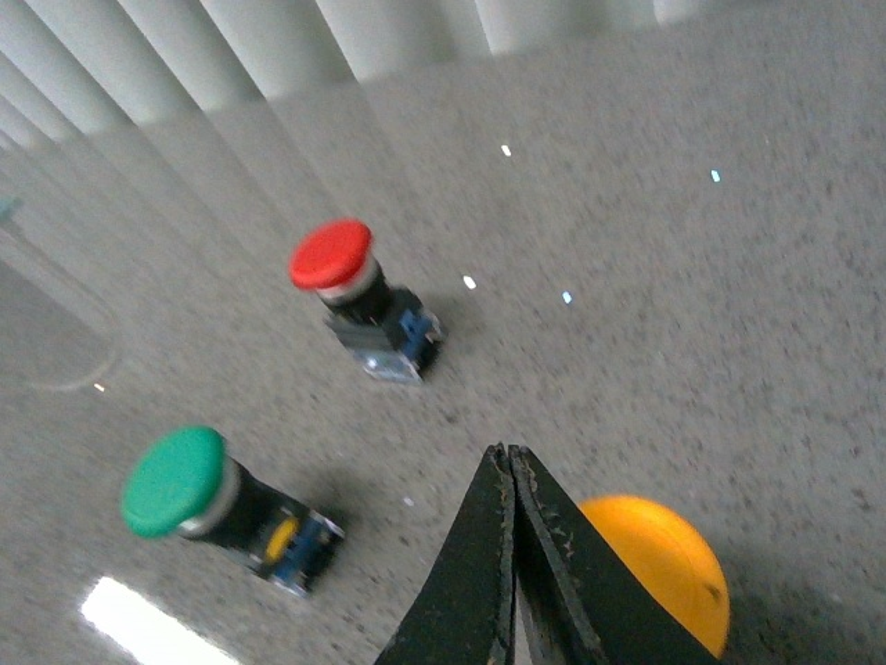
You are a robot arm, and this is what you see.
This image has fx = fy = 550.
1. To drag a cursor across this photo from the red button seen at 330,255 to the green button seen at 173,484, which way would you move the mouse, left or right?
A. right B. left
B
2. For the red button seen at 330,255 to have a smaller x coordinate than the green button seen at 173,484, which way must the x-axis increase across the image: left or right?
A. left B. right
A
